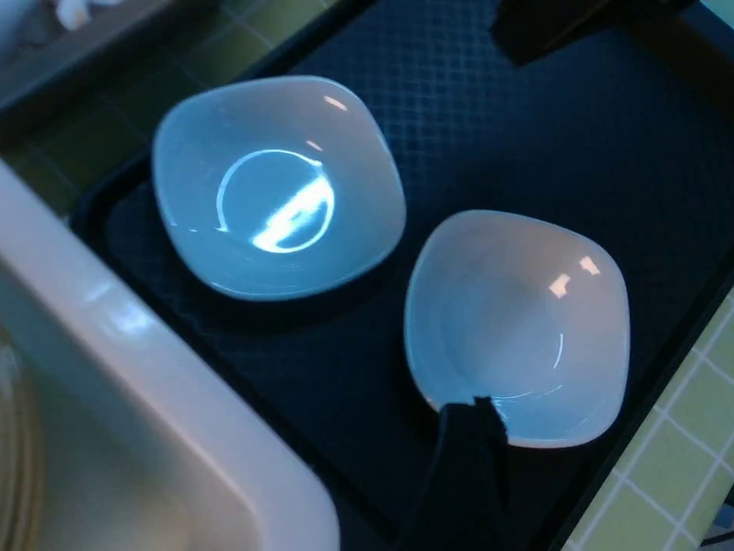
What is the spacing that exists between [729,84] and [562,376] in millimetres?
248

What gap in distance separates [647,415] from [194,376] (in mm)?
288

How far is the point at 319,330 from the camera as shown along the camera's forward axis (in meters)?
0.373

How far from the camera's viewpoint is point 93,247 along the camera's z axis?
0.362 meters

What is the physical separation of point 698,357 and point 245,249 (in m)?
0.279

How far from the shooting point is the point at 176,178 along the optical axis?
0.366 metres

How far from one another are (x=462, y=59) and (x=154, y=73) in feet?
0.639

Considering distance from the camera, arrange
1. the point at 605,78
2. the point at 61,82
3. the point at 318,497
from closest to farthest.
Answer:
the point at 318,497 < the point at 61,82 < the point at 605,78

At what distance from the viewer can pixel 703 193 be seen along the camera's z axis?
0.456 metres

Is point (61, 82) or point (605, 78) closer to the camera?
point (61, 82)

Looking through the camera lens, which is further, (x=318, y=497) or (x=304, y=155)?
(x=304, y=155)

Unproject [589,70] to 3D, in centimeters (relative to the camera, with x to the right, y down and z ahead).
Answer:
(15.4, -14.2, 47.5)

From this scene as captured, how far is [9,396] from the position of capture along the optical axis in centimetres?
22.3

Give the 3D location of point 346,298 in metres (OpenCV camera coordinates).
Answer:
(-0.011, 0.013, 0.383)

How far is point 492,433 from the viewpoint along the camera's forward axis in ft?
0.352

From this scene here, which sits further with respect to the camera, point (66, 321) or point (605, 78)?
point (605, 78)

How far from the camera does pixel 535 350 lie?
1.277 ft

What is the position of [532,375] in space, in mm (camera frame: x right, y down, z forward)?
(93, 56, 384)

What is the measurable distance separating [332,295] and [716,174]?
28.0 centimetres

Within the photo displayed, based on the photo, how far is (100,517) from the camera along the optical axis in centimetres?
32.1

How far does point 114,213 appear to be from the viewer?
376 millimetres

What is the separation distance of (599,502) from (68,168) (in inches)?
13.40

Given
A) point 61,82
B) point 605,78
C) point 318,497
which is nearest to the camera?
point 318,497
